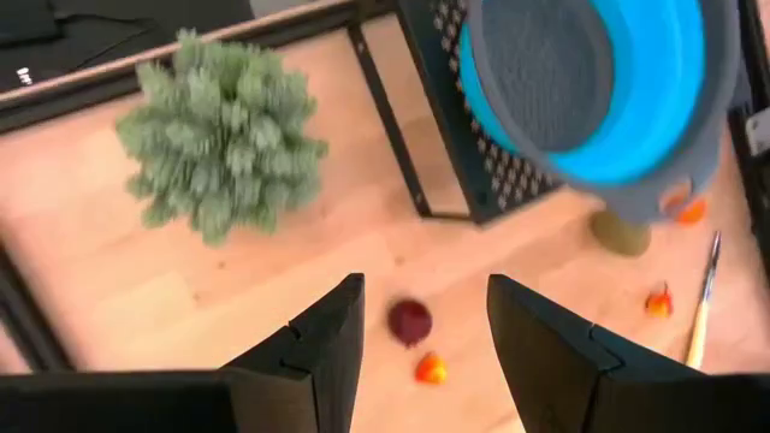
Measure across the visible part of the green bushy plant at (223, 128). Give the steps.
Actual size ≈ 13.5 cm
Endpoints: (201, 231), (242, 44)
Size in pixels = √((242 − 201)² + (231 − 44)²) = 191 px
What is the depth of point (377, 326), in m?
0.43
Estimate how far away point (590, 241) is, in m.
0.50
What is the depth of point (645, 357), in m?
0.06
